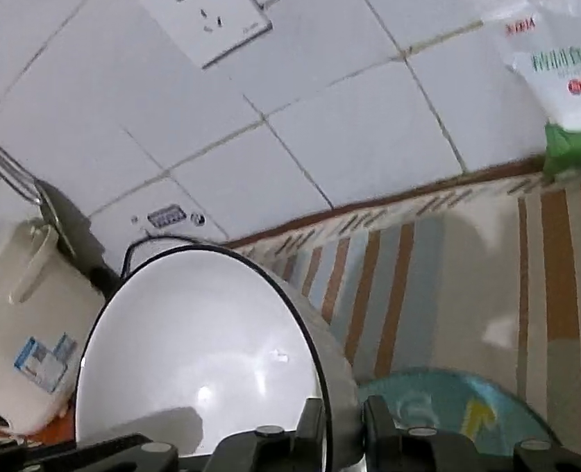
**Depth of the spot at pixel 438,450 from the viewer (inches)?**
3.5

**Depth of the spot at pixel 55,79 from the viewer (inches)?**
20.2

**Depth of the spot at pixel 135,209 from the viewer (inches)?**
25.5

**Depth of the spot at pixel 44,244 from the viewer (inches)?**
25.2

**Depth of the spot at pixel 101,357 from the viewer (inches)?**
7.1

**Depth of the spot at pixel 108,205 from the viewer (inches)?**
25.8

